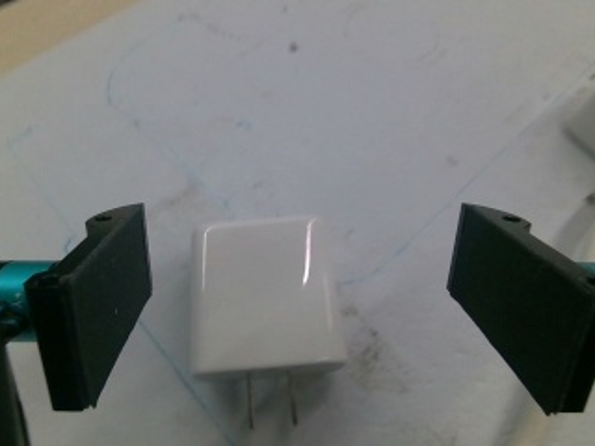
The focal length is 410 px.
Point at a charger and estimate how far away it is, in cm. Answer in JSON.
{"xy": [264, 318], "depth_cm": 12.4}
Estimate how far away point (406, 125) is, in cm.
18.8
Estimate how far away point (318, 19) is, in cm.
22.5
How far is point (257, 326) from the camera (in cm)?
12.3
